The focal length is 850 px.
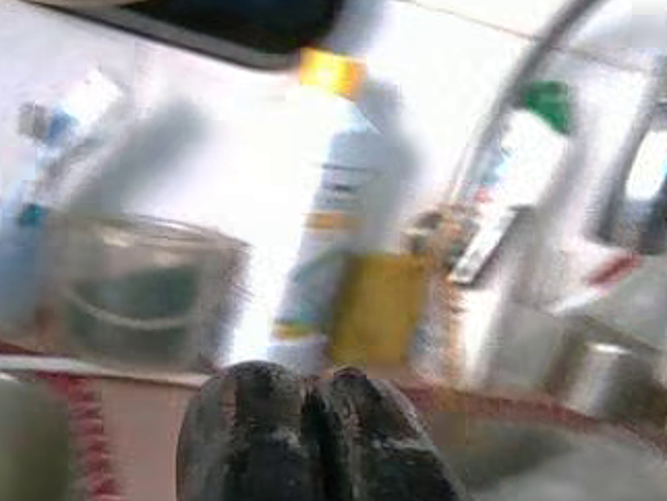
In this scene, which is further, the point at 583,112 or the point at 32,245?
the point at 583,112

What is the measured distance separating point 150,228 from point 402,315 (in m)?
0.222

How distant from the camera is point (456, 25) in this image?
2.137 ft

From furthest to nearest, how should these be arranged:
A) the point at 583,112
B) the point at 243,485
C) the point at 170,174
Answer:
1. the point at 583,112
2. the point at 170,174
3. the point at 243,485

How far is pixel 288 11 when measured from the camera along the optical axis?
0.553 metres

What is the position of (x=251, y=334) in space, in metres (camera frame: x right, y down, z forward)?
(-0.056, 0.057, 0.565)

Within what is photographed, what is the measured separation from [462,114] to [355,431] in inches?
24.17

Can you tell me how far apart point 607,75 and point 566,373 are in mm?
246

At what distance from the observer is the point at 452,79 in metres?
0.663

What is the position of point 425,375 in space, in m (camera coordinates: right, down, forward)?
(0.075, 0.103, 0.688)

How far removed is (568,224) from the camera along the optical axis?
0.749 m

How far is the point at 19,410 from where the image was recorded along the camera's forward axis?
50.4 cm

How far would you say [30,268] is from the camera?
526mm

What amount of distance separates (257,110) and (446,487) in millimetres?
519

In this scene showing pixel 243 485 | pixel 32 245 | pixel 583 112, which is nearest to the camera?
pixel 243 485

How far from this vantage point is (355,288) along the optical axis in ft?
2.153

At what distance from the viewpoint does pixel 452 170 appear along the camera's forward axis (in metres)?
0.686

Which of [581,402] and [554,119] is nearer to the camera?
[554,119]

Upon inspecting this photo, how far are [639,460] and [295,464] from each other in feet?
2.074

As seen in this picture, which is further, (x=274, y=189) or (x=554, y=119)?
(x=554, y=119)

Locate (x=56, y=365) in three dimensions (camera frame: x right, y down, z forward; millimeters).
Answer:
(-174, 72, 509)

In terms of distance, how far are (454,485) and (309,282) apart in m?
0.496

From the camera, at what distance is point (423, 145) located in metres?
0.671
